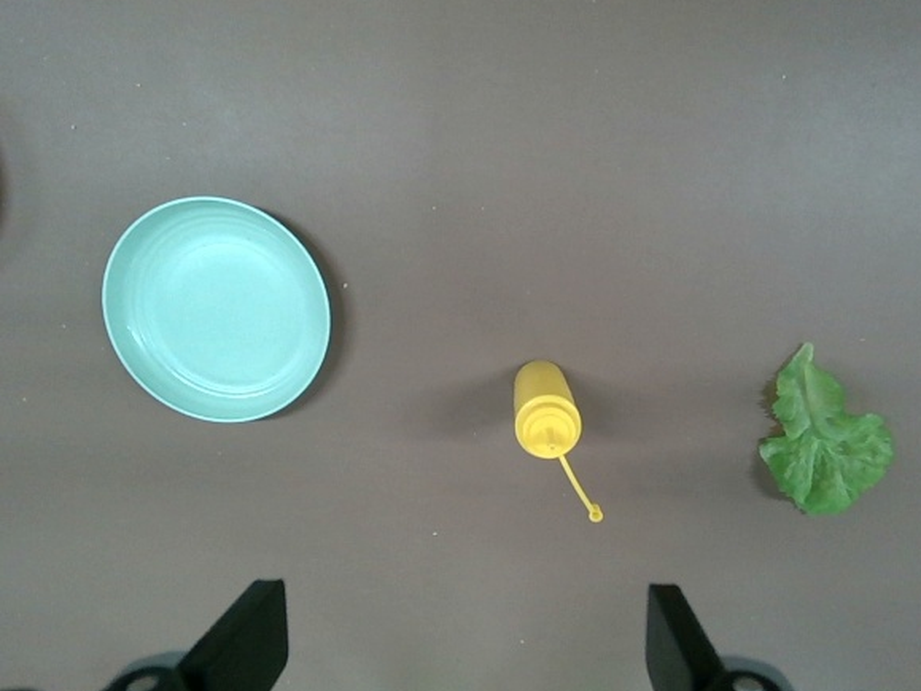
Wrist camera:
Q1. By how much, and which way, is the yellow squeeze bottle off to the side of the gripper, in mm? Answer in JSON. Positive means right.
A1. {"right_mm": 39}

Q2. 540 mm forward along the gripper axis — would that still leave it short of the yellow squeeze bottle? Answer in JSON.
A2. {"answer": false}

